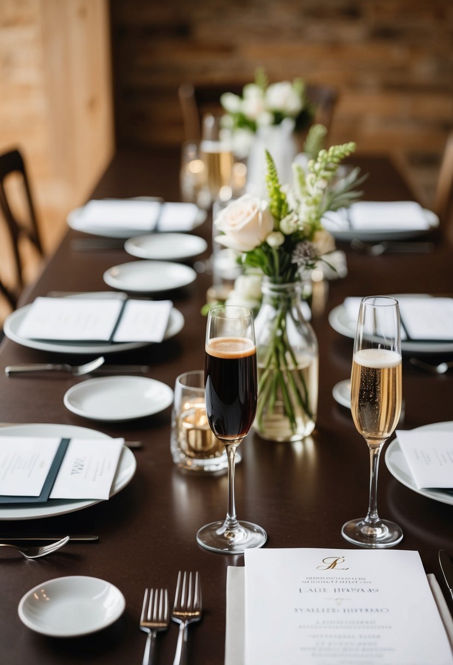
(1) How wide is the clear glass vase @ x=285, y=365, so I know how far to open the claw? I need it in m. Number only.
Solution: 0.06
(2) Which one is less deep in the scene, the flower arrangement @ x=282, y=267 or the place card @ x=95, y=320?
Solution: flower arrangement
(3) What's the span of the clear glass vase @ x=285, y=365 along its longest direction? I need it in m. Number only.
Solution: 0.17
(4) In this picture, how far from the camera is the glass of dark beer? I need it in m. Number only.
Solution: 1.14
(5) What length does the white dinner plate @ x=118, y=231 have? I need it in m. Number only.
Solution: 0.23
